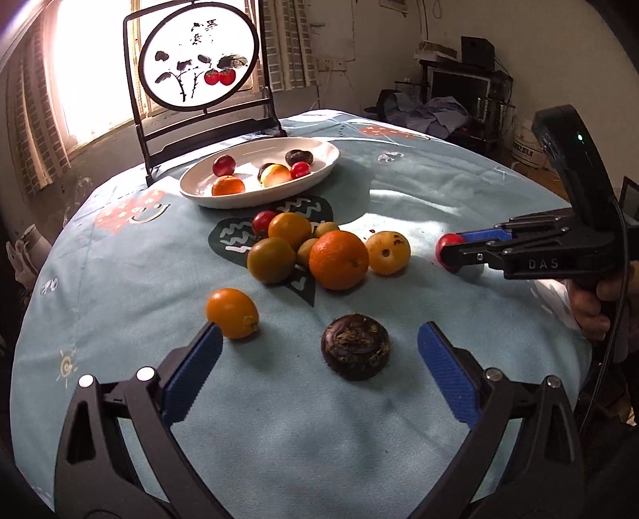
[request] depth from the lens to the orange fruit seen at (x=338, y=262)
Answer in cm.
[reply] 17.2 cm from the camera.
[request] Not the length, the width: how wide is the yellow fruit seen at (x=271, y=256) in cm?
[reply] That'd be about 3.9 cm.
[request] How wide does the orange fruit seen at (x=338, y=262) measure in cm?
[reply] About 4.4 cm across.
